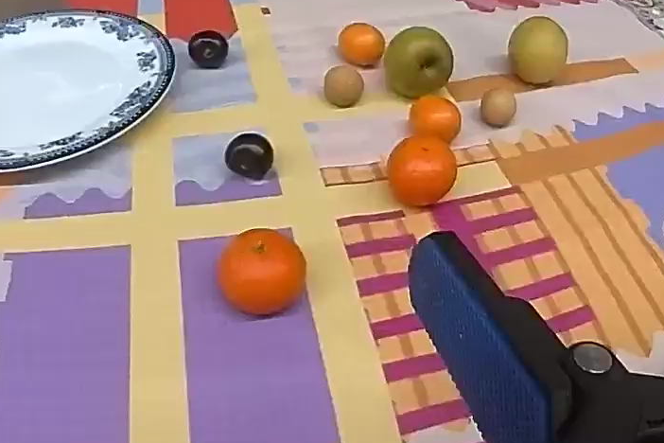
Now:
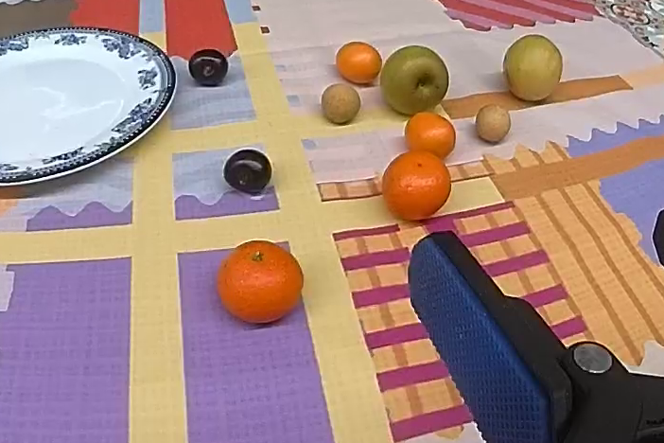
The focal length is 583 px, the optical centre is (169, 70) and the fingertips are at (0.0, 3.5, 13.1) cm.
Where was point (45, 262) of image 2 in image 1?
[43, 250]
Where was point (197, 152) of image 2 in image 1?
[197, 136]
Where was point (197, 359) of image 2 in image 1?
[198, 350]
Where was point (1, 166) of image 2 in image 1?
out of view
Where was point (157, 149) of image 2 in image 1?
[156, 133]
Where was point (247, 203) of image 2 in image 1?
[249, 188]
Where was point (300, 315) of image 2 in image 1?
[303, 305]
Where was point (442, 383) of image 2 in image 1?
[446, 376]
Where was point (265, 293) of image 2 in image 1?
[267, 282]
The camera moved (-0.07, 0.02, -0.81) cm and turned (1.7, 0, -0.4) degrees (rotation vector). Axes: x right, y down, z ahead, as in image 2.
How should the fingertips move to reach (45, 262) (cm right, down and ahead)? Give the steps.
Match in image 1: (43, 250)
Lens distortion: small
With the camera's turn undone = (43, 250) rotated by (-1.7, 0, 0.4) degrees = (40, 268)
Disparity in y = 268 - 262 = 6 px, too small to triangulate
Depth by eye: about 30.9 cm
Right of the camera: about -6.9 cm
Down from the camera: about 10.8 cm
From the fingertips = (right, down, depth) - fingertips = (-6.9, 10.8, 30.9) - (0.0, 3.5, 13.1) = (-6.9, 7.3, 17.8) cm
Is that point where the fingertips would close? no
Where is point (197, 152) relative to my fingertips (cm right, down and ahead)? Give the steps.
Match in image 1: (197, 136)
Lens distortion: small
With the camera's turn undone = (197, 136) rotated by (-1.7, 0, 0.4) degrees = (197, 154)
Disparity in y = 154 - 152 = 2 px, too small to triangulate
Depth by eye: about 38.3 cm
Right of the camera = (x - centre x) * depth / focal length = (197 - 169) * 38.3 / 583 = 1.8 cm
Down from the camera = (y - centre y) * depth / focal length = (152 - 70) * 38.3 / 583 = 5.4 cm
From the fingertips = (right, down, depth) - fingertips = (1.8, 5.4, 38.3) - (0.0, 3.5, 13.1) = (1.8, 1.9, 25.2) cm
Is that point where the fingertips would close? no
